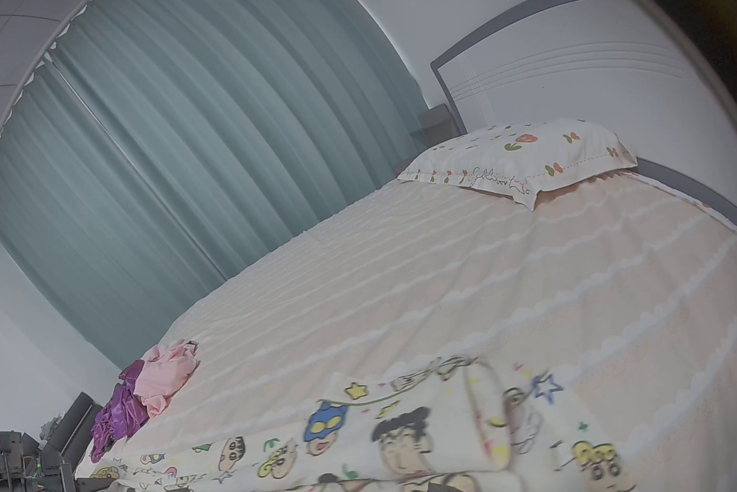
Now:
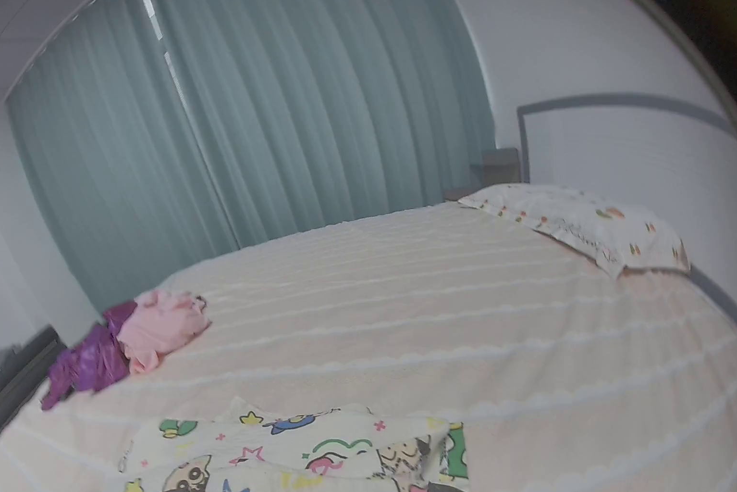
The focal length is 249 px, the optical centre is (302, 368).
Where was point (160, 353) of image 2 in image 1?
[166, 396]
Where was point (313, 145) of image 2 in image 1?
[259, 169]
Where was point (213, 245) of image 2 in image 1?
[202, 281]
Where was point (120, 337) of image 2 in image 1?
[135, 392]
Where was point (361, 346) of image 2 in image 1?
[285, 358]
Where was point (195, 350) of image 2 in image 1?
[189, 387]
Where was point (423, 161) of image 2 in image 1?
[363, 146]
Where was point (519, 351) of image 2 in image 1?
[396, 329]
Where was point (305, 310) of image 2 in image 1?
[257, 336]
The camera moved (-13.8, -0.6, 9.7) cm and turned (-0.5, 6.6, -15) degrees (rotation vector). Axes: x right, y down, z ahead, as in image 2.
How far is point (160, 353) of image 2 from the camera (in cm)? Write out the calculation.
Same point in image 1: (166, 396)
Lens distortion: too large to triangulate
Depth by eye: about 43.9 cm
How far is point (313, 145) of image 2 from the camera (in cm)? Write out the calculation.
Same point in image 1: (259, 169)
Lens distortion: too large to triangulate
Depth by eye: about 106.5 cm
